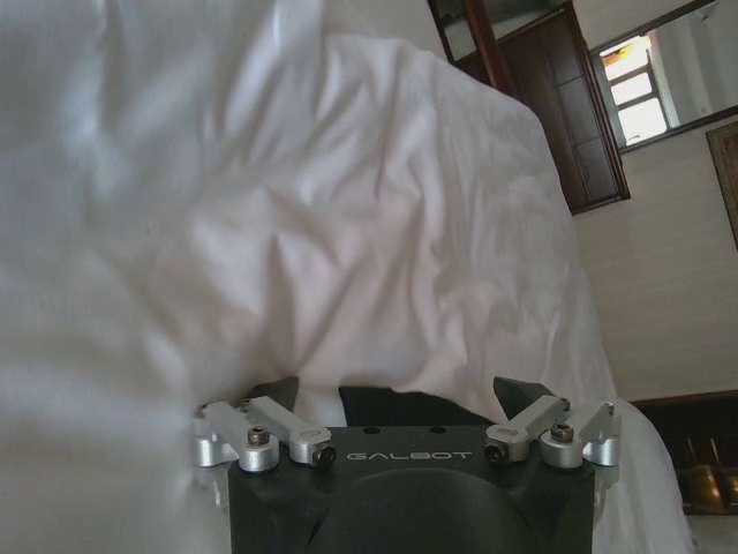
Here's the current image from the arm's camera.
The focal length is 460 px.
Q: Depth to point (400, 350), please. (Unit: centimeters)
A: Its depth is about 25.2 cm.
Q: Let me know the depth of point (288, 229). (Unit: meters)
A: The camera is 0.216 m from point (288, 229).
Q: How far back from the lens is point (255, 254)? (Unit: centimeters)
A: About 19.1 cm.
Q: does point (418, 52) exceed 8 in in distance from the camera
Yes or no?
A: yes
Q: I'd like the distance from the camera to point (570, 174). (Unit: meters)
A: Its depth is about 2.782 m.
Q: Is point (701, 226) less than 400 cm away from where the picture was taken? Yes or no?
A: yes
